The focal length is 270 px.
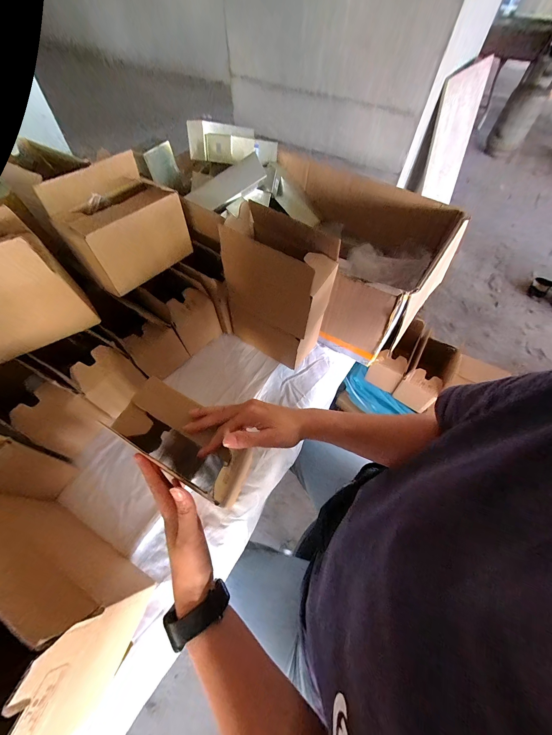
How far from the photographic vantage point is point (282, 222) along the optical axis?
0.445m

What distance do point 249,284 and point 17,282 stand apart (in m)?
0.308

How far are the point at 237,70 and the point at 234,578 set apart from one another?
129.9 centimetres

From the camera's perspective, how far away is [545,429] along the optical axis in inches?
7.69

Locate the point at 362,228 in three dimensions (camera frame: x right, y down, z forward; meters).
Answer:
(0.237, -0.380, 0.743)

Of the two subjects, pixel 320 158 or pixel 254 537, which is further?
pixel 254 537

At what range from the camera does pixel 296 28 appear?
66.2cm

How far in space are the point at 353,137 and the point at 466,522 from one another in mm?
980

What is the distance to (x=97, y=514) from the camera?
0.456 metres

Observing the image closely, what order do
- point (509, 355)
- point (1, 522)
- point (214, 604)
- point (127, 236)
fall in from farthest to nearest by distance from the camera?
point (509, 355) → point (127, 236) → point (1, 522) → point (214, 604)

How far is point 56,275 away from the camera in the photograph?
1.188ft

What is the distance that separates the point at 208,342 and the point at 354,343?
0.329m

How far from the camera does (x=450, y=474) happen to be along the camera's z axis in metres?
0.239

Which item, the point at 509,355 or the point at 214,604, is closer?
the point at 214,604

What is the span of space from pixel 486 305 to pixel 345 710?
6.605 feet

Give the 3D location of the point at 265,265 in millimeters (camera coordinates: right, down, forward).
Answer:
(-16, -154, 412)

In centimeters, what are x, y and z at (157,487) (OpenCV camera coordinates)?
(-13.6, 13.8, 31.2)

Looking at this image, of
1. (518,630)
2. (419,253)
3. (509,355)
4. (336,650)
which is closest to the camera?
(518,630)

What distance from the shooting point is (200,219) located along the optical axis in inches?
23.05

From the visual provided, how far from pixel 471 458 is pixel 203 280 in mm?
498

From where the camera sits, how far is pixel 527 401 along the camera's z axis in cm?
22.1

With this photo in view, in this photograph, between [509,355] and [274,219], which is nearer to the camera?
[274,219]

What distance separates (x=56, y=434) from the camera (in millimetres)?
457
